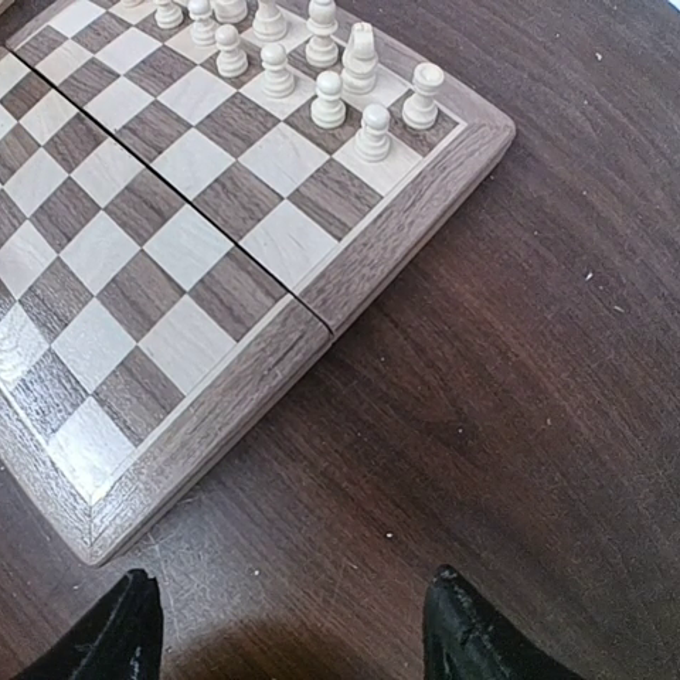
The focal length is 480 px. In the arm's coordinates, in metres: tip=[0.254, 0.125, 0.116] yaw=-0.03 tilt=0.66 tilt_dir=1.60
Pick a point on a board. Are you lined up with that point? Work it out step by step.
Board: pixel (172, 240)
Where the gripper would land, going straight down: (301, 524)
Offset right in the image ~ -0.053 m
Offset up in the image ~ 0.120 m
Image right, in the arm's axes = (cos(yaw), sin(yaw)) = (cos(-0.03), sin(-0.03)) = (1.000, -0.030)
Image up, in the arm's axes = (-sin(yaw), cos(yaw)) = (0.030, 1.000)
Move = offset right * image right + offset up * image up = -0.053 * (1.000, -0.030) + 0.120 * (0.030, 1.000) = (-0.049, 0.122) m
New position = tip + move = (0.254, 0.125) + (-0.049, 0.122) = (0.205, 0.247) m
Distance to move = sqrt((-0.049)**2 + 0.122**2) = 0.131 m
Lined up (within 0.02 m)? 0.131 >= 0.02, so no
